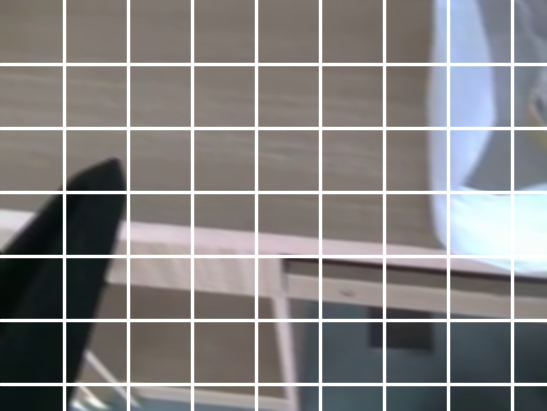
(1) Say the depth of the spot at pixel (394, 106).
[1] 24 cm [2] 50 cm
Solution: 2
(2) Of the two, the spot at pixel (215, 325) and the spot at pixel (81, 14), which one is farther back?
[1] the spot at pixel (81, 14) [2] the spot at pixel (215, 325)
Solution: 2
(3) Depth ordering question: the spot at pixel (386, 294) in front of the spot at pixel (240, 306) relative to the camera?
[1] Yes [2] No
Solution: 1
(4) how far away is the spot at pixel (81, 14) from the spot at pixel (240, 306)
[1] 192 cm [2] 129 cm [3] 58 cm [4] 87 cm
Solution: 3
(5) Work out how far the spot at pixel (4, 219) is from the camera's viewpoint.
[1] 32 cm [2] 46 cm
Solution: 2
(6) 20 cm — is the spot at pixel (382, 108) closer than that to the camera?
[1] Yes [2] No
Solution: 2
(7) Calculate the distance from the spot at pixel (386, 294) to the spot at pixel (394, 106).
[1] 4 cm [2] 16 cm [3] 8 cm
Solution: 2
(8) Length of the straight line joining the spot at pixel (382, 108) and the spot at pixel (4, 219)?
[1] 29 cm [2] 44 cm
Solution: 1
